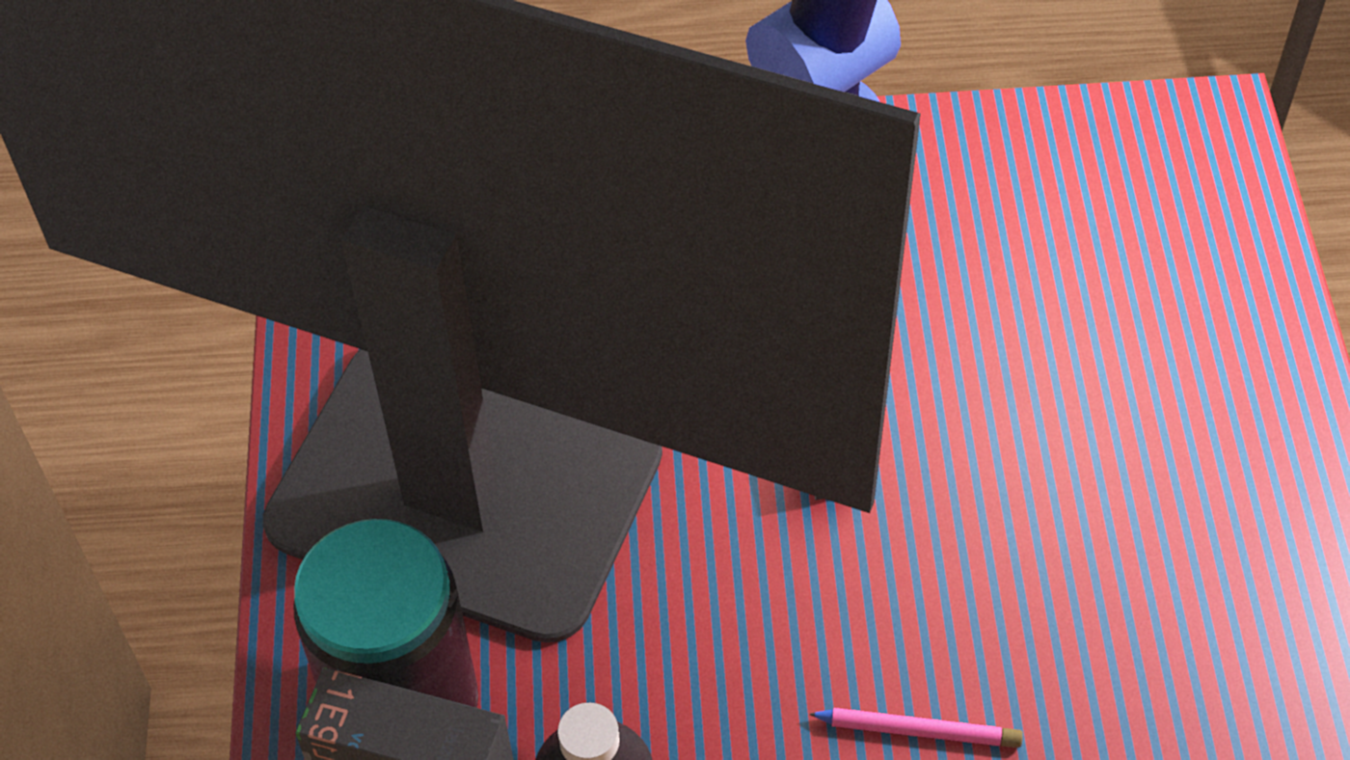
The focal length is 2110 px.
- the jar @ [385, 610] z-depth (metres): 1.13
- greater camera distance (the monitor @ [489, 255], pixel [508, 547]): pixel [508, 547]
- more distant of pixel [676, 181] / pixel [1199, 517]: pixel [1199, 517]
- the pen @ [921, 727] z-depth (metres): 1.24
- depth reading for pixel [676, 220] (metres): 1.03
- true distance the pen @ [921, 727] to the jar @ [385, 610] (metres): 0.33
